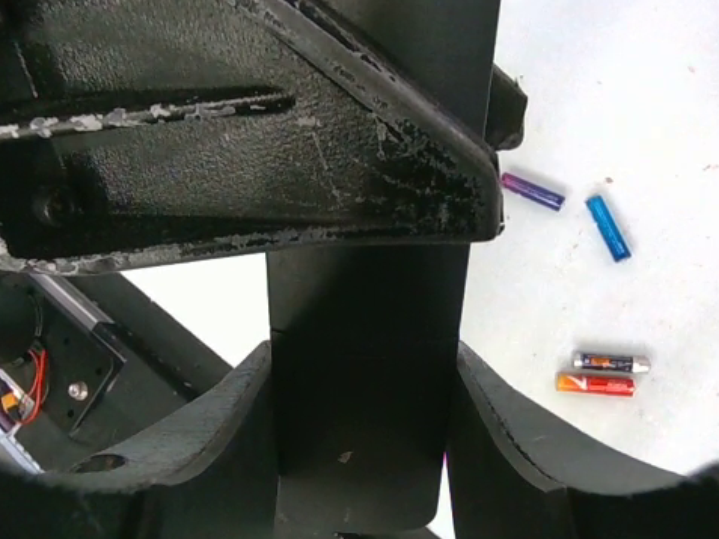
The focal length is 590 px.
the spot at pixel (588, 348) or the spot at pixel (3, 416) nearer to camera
the spot at pixel (588, 348)

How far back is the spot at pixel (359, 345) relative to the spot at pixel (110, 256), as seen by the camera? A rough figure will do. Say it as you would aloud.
twenty-five millimetres

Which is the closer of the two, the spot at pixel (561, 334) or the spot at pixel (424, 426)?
the spot at pixel (424, 426)

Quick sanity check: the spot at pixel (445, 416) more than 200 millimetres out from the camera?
no

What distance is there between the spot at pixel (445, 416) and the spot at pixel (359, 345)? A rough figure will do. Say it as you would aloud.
twenty-seven millimetres

